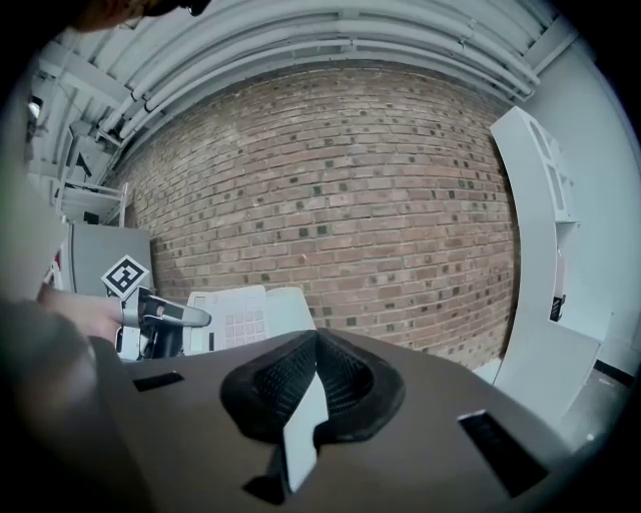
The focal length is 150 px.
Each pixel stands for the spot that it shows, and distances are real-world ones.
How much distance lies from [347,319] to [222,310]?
0.54m

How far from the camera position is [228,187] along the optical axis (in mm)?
666

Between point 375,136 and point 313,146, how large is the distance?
11.85 inches

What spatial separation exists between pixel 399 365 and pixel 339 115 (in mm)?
936

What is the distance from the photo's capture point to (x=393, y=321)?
614mm

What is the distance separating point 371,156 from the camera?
0.60m

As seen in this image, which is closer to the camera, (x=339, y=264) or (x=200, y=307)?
(x=200, y=307)

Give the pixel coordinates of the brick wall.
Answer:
[381, 181]

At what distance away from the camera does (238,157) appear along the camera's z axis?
0.66 m

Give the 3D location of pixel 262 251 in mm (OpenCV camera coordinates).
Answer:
(-248, -8, 659)

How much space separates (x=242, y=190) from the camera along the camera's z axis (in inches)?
25.97

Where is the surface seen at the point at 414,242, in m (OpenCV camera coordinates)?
(0.421, -0.048, 0.599)

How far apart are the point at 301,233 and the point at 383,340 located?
61.4cm

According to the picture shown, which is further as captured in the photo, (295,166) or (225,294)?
(295,166)

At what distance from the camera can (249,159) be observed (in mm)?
652

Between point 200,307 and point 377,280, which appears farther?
point 377,280

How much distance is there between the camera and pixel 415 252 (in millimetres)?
599

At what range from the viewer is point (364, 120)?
598mm
